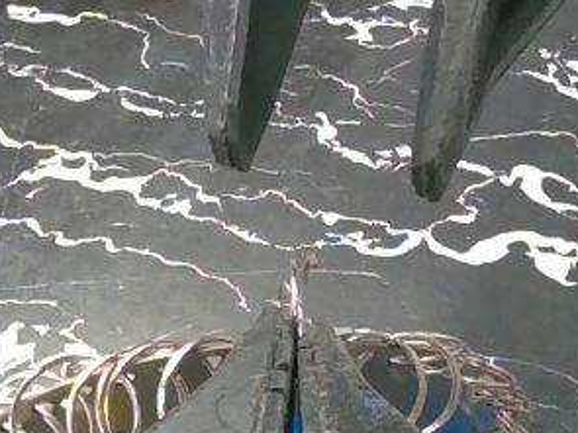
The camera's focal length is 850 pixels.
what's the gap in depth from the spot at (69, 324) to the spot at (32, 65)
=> 125 millimetres.
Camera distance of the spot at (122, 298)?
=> 355 millimetres.
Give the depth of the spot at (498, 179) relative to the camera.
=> 382 millimetres.
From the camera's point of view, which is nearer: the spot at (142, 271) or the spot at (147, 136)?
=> The spot at (142, 271).
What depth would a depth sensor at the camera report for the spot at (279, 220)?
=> 378 millimetres.
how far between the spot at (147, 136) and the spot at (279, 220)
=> 90 millimetres.
